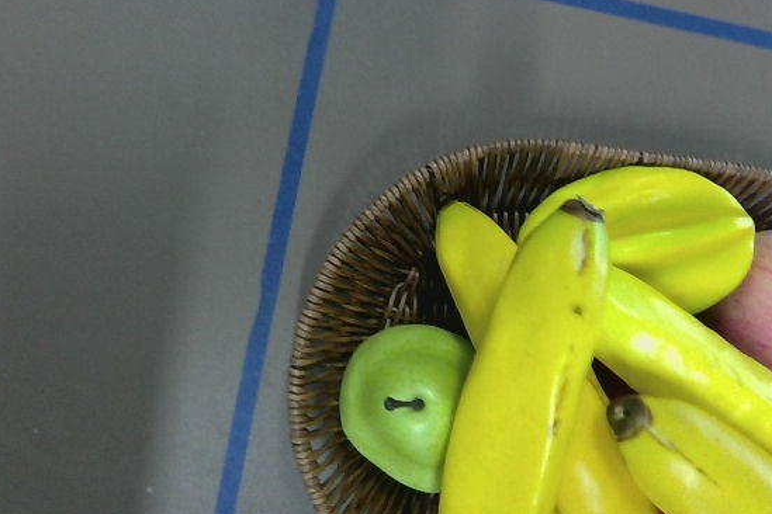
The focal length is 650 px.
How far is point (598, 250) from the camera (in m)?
0.208
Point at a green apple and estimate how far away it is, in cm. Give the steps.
Pixel: (405, 375)
Edges: (382, 469), (418, 325)
Apparent span = sqrt((418 - 382)^2 + (469 - 325)^2) = 148 px
Real span ≈ 5.7 cm
Depth = focal length * real span / apparent span = 650 * 5.7 / 148 = 25.0 cm
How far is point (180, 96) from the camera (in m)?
0.310
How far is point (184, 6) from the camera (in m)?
0.310
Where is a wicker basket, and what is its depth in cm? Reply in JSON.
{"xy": [380, 280], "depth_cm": 29.2}
